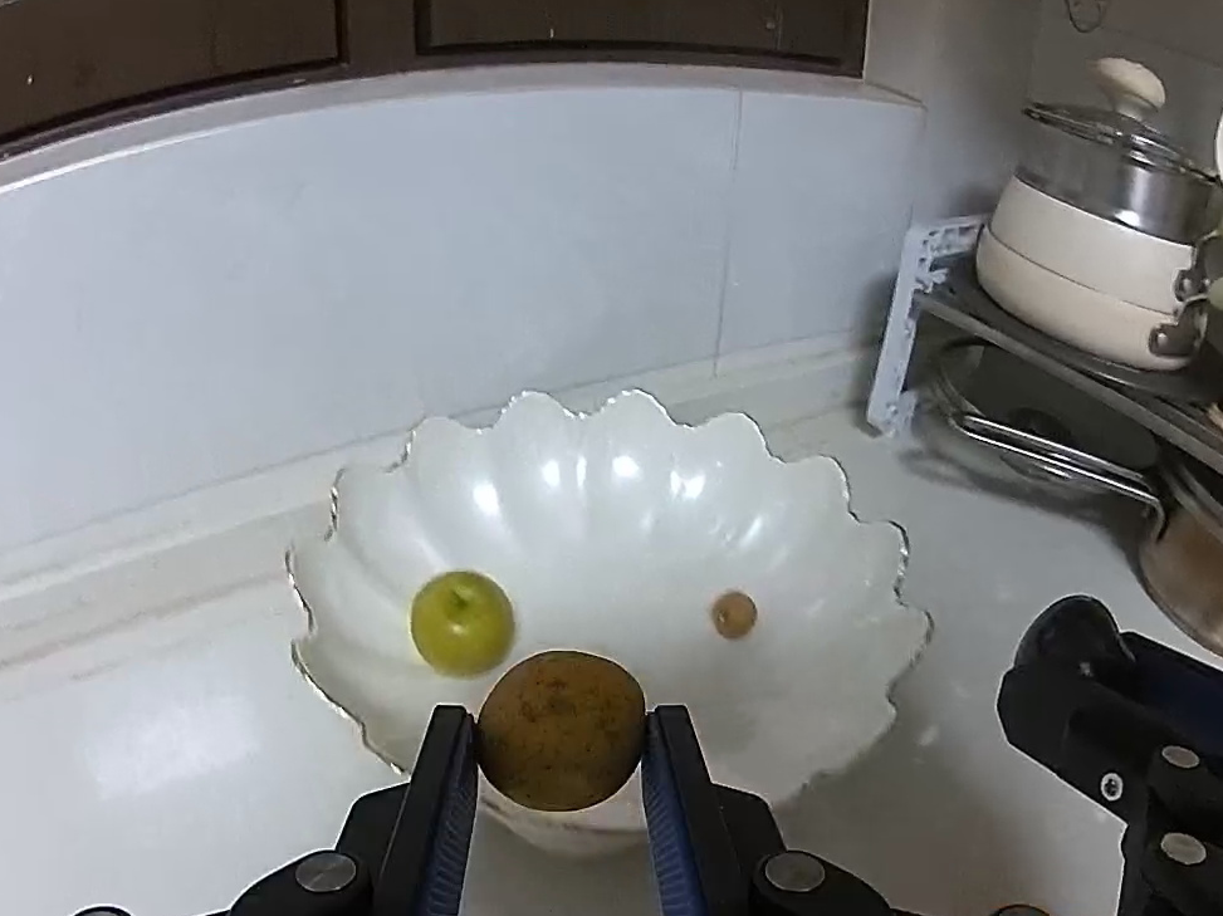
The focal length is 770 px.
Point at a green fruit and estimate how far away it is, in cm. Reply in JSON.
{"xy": [463, 620], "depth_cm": 33.7}
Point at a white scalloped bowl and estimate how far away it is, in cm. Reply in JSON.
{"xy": [830, 544], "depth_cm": 38.2}
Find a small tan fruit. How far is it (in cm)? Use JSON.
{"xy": [734, 612], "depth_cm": 37.5}
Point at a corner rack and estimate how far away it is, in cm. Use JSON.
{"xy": [1182, 420], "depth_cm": 34.7}
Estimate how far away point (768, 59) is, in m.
0.47
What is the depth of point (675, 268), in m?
0.46
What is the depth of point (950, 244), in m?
0.47
